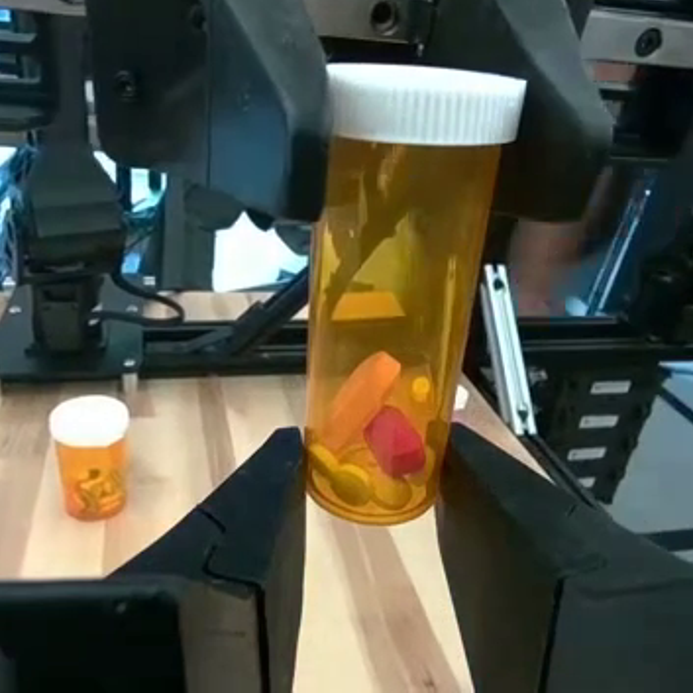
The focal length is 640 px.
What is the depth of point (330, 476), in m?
0.095
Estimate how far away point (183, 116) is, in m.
0.114
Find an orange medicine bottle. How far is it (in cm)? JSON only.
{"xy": [426, 120], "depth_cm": 7.0}
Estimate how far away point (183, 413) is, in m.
0.510
